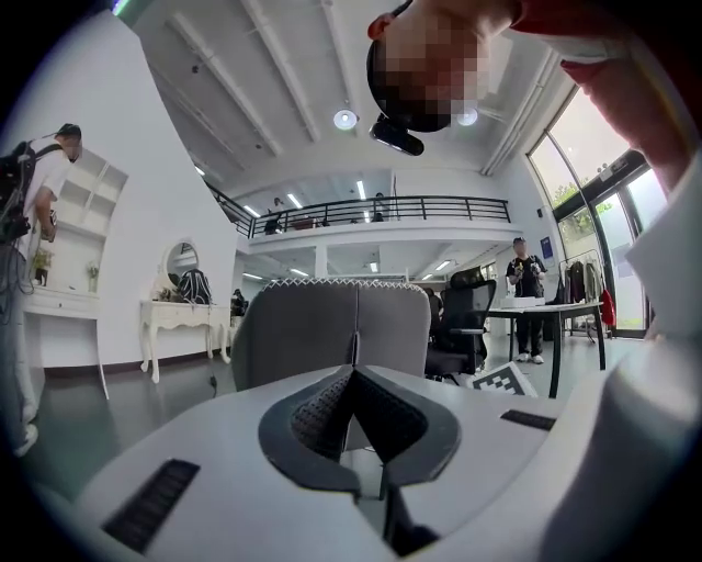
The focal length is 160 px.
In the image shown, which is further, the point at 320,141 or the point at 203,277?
the point at 320,141

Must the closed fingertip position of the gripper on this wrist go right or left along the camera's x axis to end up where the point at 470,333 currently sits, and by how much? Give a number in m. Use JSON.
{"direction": "right", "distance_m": 0.571}

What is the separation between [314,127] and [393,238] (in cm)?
316.1

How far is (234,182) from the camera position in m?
3.920

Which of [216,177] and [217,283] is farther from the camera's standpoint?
[216,177]

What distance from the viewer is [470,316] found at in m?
0.995

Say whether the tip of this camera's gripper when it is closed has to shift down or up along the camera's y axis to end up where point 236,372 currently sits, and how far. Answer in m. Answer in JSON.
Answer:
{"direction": "down", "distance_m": 0.104}

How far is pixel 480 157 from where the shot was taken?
283.9 centimetres

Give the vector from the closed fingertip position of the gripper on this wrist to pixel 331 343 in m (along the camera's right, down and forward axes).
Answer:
(-0.032, 0.031, 0.102)

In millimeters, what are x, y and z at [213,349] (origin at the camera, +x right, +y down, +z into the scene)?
(-1614, 828, 1558)

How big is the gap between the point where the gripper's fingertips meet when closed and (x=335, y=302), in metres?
0.105

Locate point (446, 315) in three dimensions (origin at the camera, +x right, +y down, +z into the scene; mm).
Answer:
(792, 291, 1222)

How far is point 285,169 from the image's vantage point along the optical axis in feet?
12.013

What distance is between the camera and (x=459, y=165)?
3.055m

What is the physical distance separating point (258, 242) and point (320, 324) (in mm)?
4232

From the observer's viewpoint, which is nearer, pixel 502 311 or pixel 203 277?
pixel 502 311

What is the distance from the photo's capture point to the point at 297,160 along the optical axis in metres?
3.586

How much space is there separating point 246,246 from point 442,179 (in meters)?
5.001

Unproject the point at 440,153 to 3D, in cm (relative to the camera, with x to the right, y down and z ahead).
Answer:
(213.7, -299.1, 306.2)

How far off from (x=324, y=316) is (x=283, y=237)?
3.762 metres

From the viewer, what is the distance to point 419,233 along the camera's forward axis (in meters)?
2.887

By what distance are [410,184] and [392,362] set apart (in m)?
4.122

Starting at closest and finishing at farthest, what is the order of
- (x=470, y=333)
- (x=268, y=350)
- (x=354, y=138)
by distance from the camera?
(x=268, y=350) < (x=470, y=333) < (x=354, y=138)

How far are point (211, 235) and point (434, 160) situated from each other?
4595 mm

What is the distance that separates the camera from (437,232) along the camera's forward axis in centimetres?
280.5

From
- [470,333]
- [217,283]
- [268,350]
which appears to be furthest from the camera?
[217,283]

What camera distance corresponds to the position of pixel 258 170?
12.373 feet
